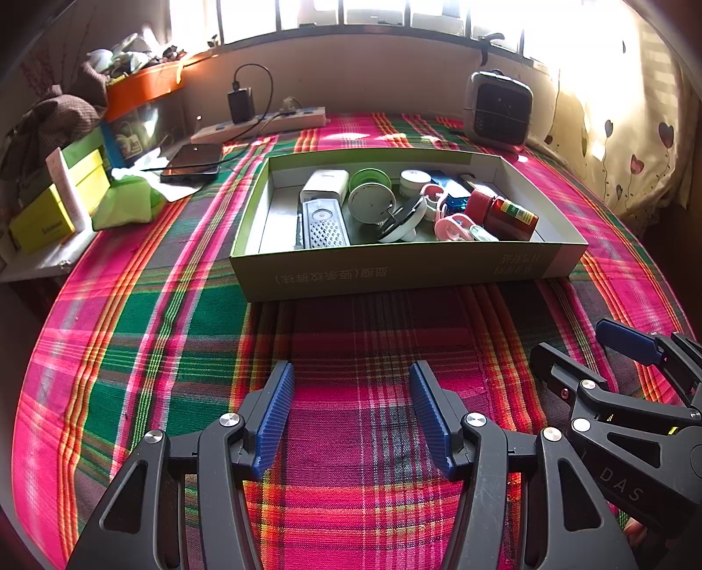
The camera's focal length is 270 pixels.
Which of the two gets the larger horizontal pixel coordinate, the grey remote @ <324, 224> or the red bottle @ <500, 213>? Answer: the red bottle
If this shot were printed on clear film and looked at from the back, would the red bottle @ <500, 213> appear on the left or right of the grey remote @ <324, 224>? Answer: left
After rotating the photo 90 degrees counterclockwise, is the small grey heater @ <498, 108> lower or higher than the charger @ <241, 106>? Answer: higher
Is the sign of range_to(the small grey heater @ <498, 108>) minus range_to(the white adapter @ <325, 187>) negative or positive? Answer: positive
